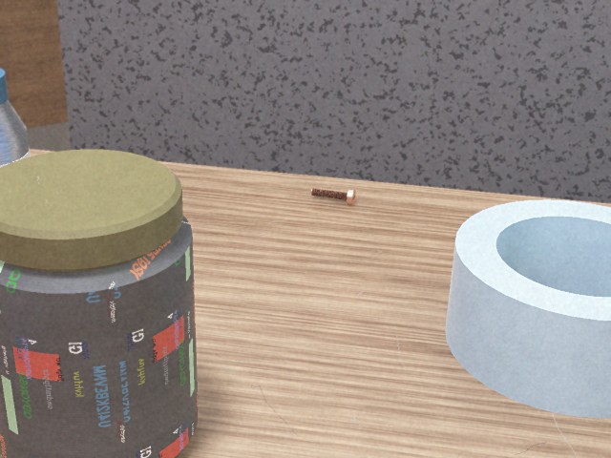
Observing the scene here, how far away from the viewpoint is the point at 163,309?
0.32 metres

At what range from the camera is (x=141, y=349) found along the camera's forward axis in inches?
12.39

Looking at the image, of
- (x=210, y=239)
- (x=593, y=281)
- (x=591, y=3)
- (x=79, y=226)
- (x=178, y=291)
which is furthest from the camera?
(x=591, y=3)

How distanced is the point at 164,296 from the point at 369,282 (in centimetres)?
18.5

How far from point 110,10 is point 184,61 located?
0.295 feet

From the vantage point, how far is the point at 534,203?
45.9cm

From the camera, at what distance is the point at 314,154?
961 mm

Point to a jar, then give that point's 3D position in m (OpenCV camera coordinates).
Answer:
(95, 308), at (-0.068, 0.026, 0.299)

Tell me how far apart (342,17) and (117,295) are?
0.64 metres

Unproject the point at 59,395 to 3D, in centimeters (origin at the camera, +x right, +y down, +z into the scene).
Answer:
(-8.4, 5.7, 31.3)

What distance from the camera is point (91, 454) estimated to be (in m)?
0.33

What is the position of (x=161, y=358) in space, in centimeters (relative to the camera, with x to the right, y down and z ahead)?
(-5.1, 4.6, 32.3)

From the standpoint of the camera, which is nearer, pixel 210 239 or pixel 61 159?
pixel 61 159

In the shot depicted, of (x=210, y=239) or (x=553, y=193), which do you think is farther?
(x=553, y=193)

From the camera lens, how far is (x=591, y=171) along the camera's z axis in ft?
3.01

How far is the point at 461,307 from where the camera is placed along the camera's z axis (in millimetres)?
409

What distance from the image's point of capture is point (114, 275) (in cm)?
30.0

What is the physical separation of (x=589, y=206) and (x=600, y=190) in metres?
0.49
